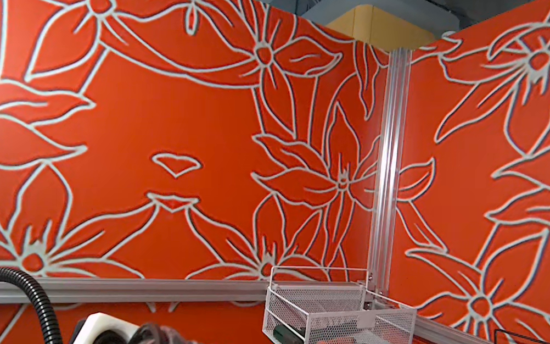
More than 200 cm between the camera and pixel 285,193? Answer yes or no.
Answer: No
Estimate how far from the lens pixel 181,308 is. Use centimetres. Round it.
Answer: Approx. 63 cm
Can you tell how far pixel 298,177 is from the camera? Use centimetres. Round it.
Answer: Approx. 76 cm
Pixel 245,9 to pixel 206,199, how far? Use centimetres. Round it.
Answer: Approx. 33 cm
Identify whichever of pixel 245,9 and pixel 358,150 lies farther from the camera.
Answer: Pixel 358,150
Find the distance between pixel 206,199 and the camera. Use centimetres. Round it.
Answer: Approx. 66 cm
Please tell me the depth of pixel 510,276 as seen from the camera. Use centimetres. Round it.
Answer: Approx. 63 cm
